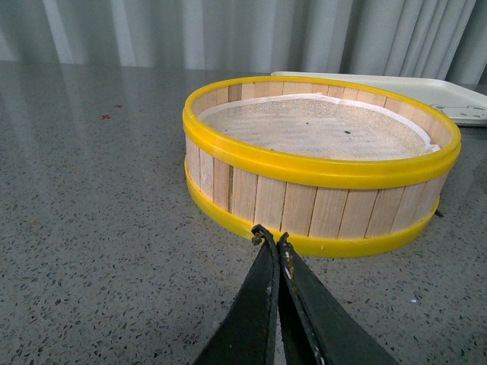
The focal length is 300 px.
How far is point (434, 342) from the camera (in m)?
0.15
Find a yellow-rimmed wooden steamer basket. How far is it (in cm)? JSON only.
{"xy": [340, 208], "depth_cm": 17.4}
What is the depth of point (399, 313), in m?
0.16
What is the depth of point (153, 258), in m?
0.18
